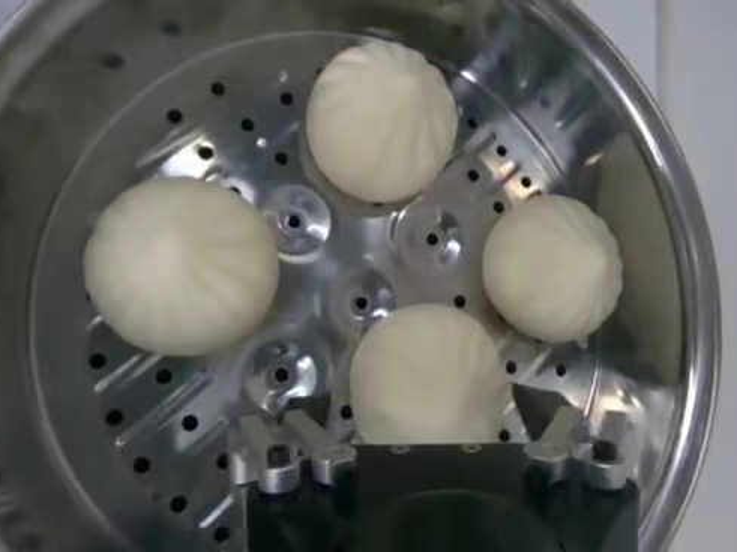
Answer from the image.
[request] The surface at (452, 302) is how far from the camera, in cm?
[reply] 25.6 centimetres
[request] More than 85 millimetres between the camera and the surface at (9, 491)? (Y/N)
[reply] Y
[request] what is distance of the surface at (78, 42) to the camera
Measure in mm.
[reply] 181 millimetres
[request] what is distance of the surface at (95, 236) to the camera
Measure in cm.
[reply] 20.1 centimetres
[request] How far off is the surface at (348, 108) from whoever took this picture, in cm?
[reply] 21.5 centimetres
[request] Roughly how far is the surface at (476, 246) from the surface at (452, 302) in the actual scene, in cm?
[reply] 3.3 centimetres
